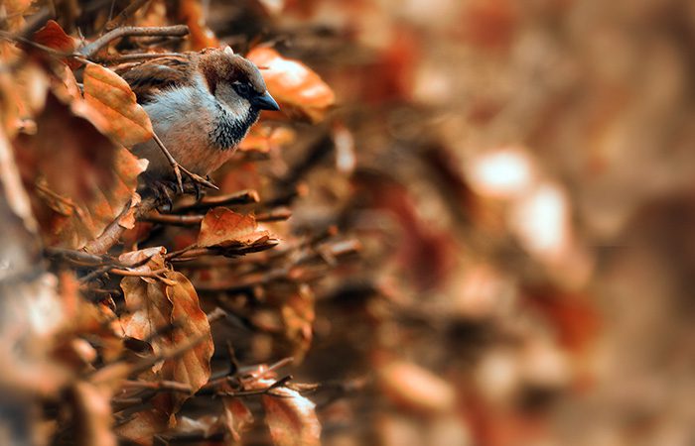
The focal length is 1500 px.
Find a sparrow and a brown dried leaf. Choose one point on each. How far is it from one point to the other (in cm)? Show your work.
Sparrow: pixel (197, 108), depth ≈ 75.2 cm
Brown dried leaf: pixel (81, 190), depth ≈ 55.5 cm
Difference across the image ≈ 5.1 cm
Depth difference = 75.2 − 55.5 = 19.7 cm
Total distance = √(difference across the image² + depth difference²) = √(5.1² + 19.7²) = 20.3 cm
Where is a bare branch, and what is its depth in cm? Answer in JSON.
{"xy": [132, 33], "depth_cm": 64.0}
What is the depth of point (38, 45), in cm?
56.2
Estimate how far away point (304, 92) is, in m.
0.734
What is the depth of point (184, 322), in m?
0.611
